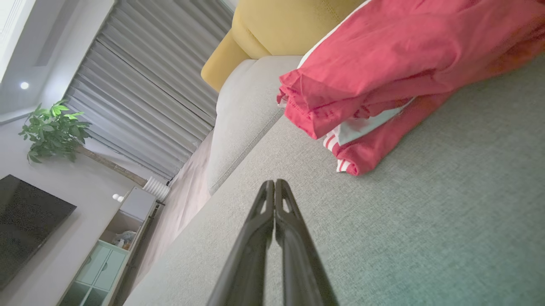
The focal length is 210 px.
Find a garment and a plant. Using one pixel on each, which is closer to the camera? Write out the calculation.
Garment: at (413, 48), depth ≈ 12.4 cm
Plant: at (55, 131), depth ≈ 249.2 cm
Compare the depths: 12.4 < 249.2
Closer to the camera: garment
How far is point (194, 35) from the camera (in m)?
3.016
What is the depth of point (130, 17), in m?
2.783
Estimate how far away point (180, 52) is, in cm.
307.6
